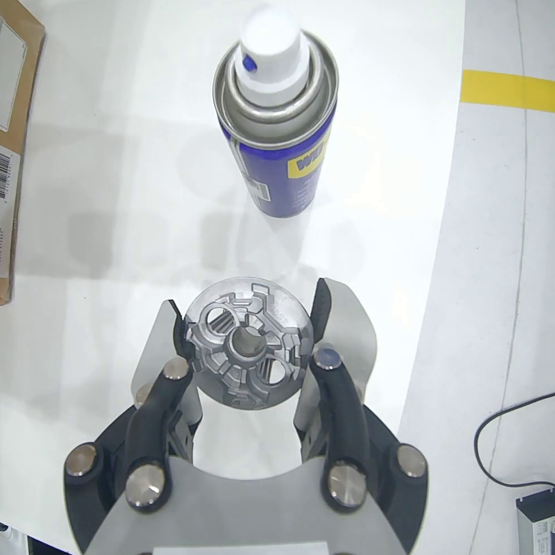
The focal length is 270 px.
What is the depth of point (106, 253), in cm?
20.9
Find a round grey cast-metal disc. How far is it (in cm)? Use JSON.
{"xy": [260, 316], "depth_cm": 10.9}
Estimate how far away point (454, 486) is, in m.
0.68
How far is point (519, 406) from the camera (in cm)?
66.0
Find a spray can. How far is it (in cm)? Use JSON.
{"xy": [275, 83], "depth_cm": 7.8}
